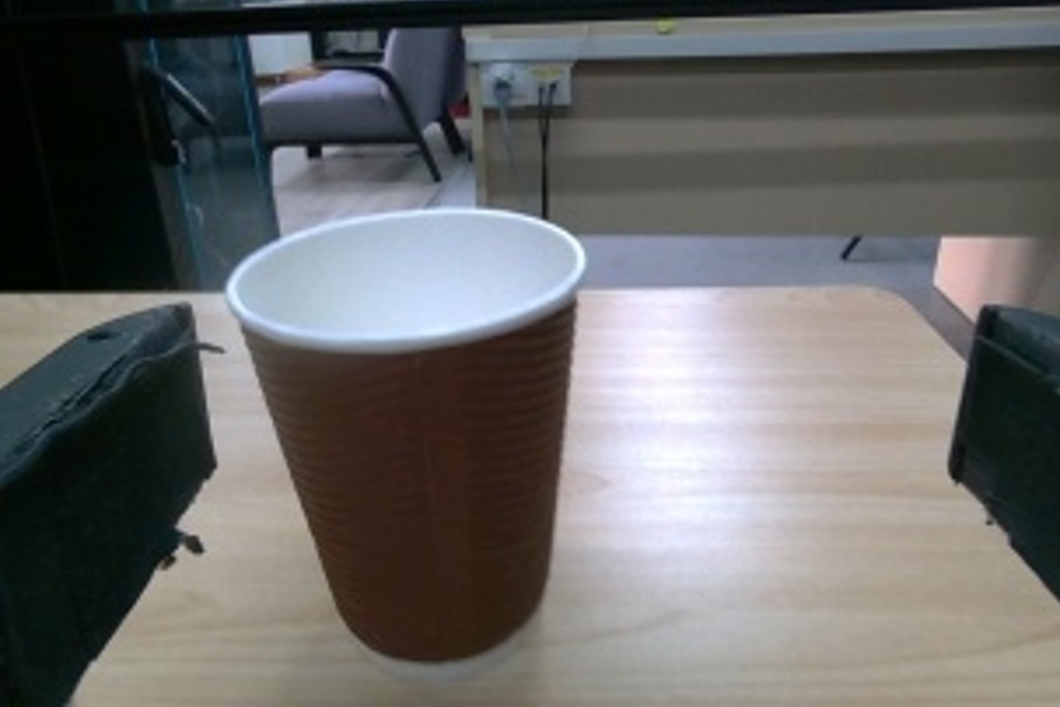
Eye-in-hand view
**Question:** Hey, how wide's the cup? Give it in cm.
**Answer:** 7.2 cm

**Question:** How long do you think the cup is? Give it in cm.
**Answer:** 12.1 cm

